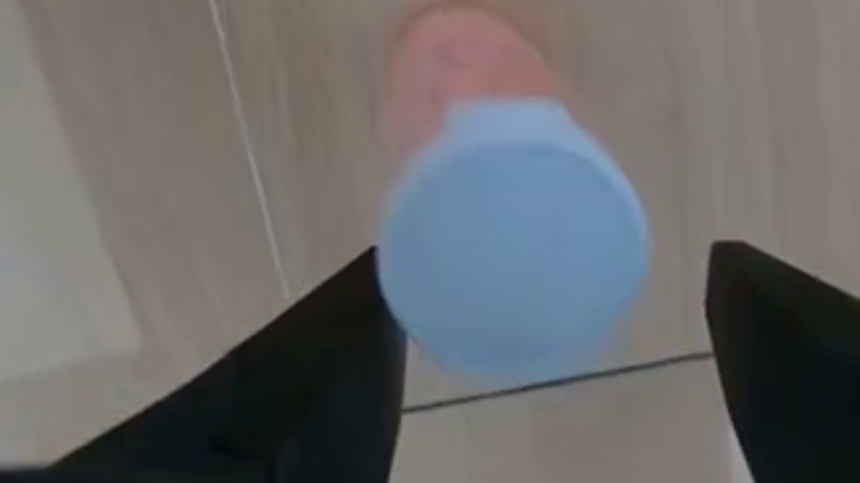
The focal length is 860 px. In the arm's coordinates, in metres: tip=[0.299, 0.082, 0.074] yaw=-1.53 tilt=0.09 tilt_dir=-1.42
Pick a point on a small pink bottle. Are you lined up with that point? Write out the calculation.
Small pink bottle: at (491, 204)
Where the gripper would land: (526, 163)
Offset right in the picture ≈ -0.011 m
Offset up in the picture ≈ 0.020 m (measured parallel to the ground, though from here the point appears below the landing spot)
Picture right, in the arm's axes = (cos(yaw), sin(yaw)) = (cos(-1.53), sin(-1.53)) = (0.041, -0.999)
Picture up, in the arm's axes = (-sin(yaw), cos(yaw)) = (0.999, 0.041)
Move = offset right × picture right + offset up × picture up = -0.011 × (0.041, -0.999) + 0.020 × (0.999, 0.041) = (0.020, 0.012) m
Target = tip + move = (0.299, 0.082) + (0.020, 0.012) = (0.319, 0.094) m
Distance to move = √(0.020² + 0.012²) = 0.023 m
Lined up (within 0.02 m)? 0.023 ≥ 0.02, so no
